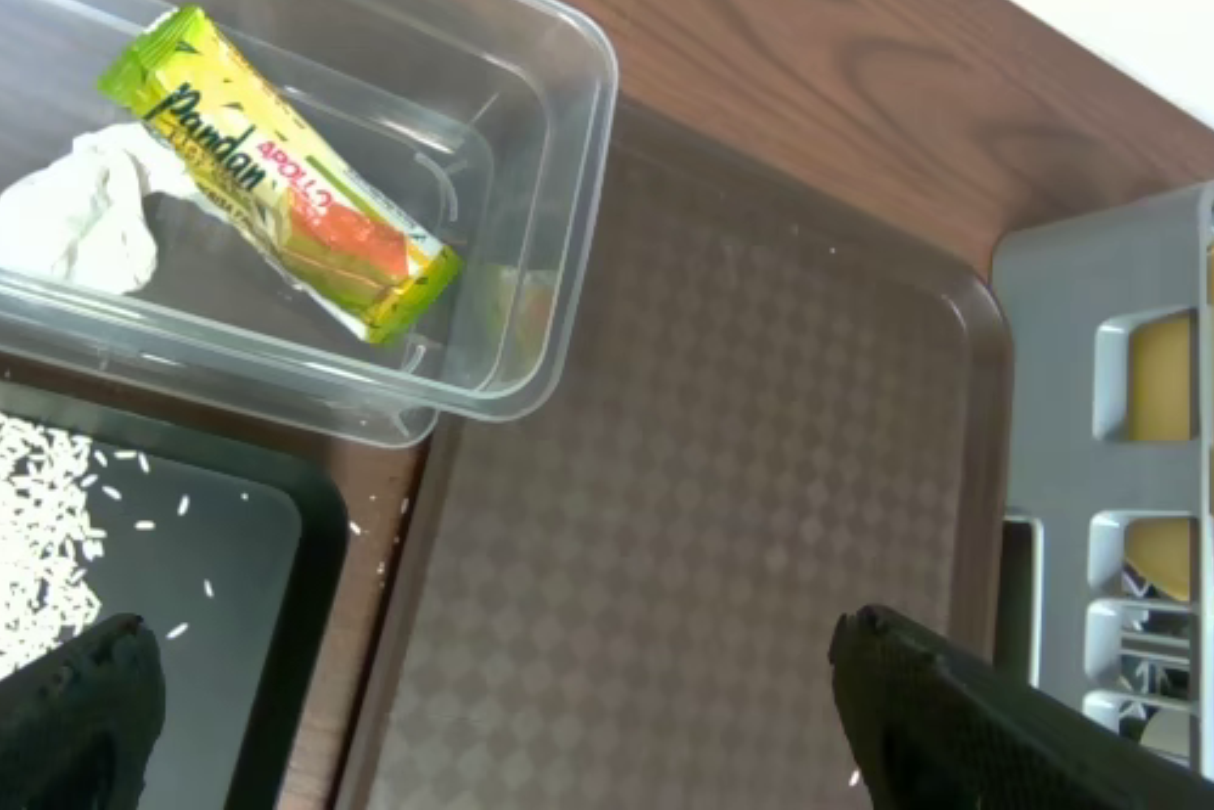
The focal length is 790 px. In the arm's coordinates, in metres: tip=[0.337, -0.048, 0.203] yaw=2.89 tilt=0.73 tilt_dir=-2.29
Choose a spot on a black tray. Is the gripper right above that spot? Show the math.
Black tray: pixel (256, 604)
Going straight down, the gripper lands at: (270, 561)
Offset right in the picture ≈ -0.004 m
Offset up in the picture ≈ -0.016 m
Picture right, in the arm's axes = (cos(yaw), sin(yaw)) = (cos(2.89), sin(2.89)) = (-0.969, 0.249)
Picture up, in the arm's axes = (-sin(yaw), cos(yaw)) = (-0.249, -0.969)
Move = offset right × picture right + offset up × picture up = -0.004 × (-0.969, 0.249) + (-0.016) × (-0.249, -0.969) = (0.008, 0.015) m
Goal = tip + move = (0.337, -0.048) + (0.008, 0.015) = (0.345, -0.033) m
Length of the move = √(0.008² + 0.015²) = 0.017 m
Lined up (within 0.02 m)? 0.017 < 0.02, so yes
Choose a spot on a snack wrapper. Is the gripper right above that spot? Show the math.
Snack wrapper: pixel (280, 173)
Going straight down, the gripper lands at: (270, 561)
Offset right in the picture ≈ -0.008 m
Offset up in the picture ≈ 0.140 m
Picture right, in the arm's axes = (cos(yaw), sin(yaw)) = (cos(2.89), sin(2.89)) = (-0.969, 0.249)
Picture up, in the arm's axes = (-sin(yaw), cos(yaw)) = (-0.249, -0.969)
Move = offset right × picture right + offset up × picture up = -0.008 × (-0.969, 0.249) + 0.140 × (-0.249, -0.969) = (-0.027, -0.138) m
Goal = tip + move = (0.337, -0.048) + (-0.027, -0.138) = (0.310, -0.186) m
Length of the move = √((-0.027)² + (-0.138)²) = 0.141 m
Lined up (within 0.02 m)? 0.141 ≥ 0.02, so no
